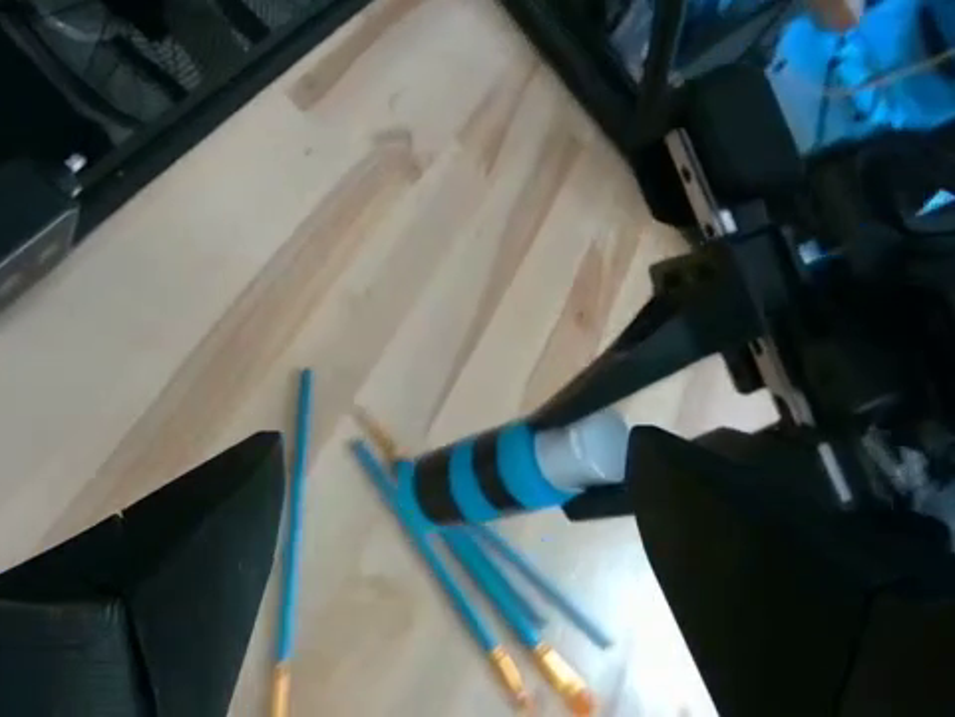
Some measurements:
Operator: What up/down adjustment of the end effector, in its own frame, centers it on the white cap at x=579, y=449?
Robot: For the arm to point straight at the white cap at x=579, y=449, its up/down shift in the gripper's own frame is 4.4 centimeters down.
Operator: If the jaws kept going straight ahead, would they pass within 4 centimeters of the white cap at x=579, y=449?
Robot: No
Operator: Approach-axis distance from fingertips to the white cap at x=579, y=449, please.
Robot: Along the gripper's pointing direction, the white cap at x=579, y=449 lies ahead of the fingertips by 8.5 centimeters.
